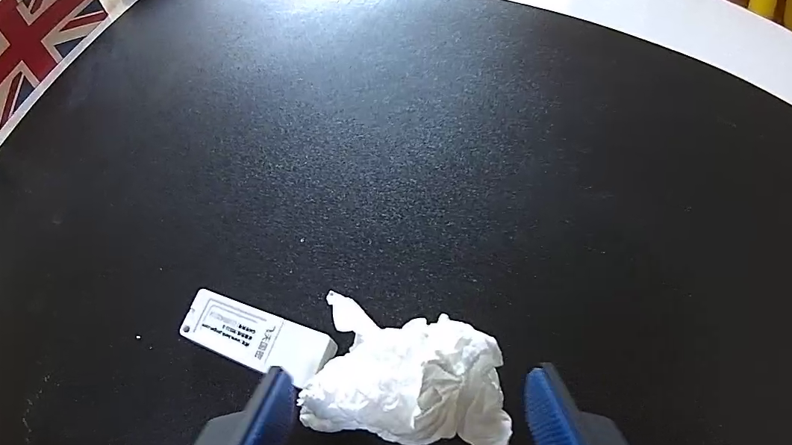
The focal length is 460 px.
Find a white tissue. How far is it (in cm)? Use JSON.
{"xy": [422, 381], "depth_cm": 10.9}
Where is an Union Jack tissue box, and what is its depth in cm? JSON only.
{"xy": [61, 21], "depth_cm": 29.0}
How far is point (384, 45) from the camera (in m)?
0.22
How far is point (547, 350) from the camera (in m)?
0.14
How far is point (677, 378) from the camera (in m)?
0.13
